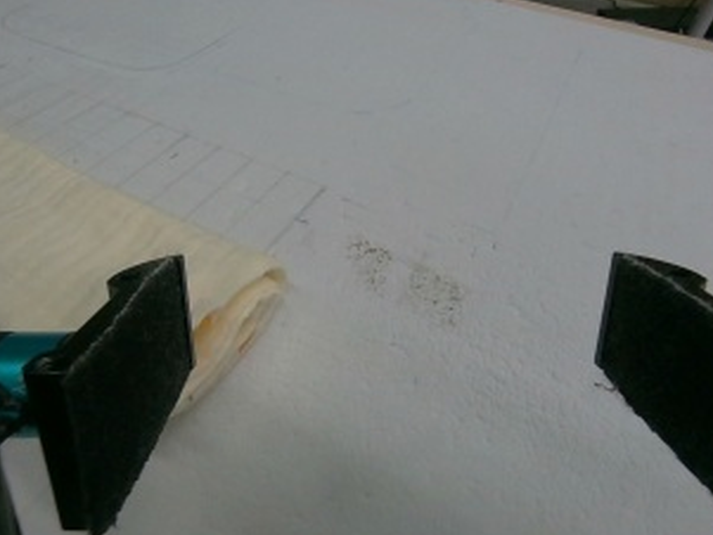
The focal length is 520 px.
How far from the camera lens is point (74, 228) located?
0.587ft

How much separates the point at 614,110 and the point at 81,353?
30.0 cm

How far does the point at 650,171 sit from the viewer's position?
249mm

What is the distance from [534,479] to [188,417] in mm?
101

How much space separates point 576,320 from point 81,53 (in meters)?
0.307

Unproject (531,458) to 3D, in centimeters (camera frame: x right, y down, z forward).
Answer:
(5.0, 5.5, 15.0)

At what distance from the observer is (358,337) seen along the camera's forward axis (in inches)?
6.86

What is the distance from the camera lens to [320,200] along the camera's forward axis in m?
0.221

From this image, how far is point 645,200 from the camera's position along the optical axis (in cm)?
23.3

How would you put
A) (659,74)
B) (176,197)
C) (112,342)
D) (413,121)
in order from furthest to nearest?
(659,74) > (413,121) > (176,197) > (112,342)

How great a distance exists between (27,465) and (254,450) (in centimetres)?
6.0

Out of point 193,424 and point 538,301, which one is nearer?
point 193,424

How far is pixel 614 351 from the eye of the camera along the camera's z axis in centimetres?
9.7

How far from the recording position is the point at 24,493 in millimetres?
133

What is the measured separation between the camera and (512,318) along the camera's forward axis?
18.3 centimetres

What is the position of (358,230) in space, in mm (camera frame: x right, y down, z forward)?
(1, -15, 209)

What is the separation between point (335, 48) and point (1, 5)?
9.33 inches

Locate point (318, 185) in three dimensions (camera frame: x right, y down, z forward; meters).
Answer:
(-0.017, -0.036, 0.228)

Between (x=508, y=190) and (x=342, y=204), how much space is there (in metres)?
0.075

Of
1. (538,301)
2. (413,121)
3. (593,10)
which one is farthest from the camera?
(593,10)

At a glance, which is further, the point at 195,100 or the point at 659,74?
the point at 659,74

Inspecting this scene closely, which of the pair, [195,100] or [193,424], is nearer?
[193,424]

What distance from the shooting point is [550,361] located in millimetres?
172
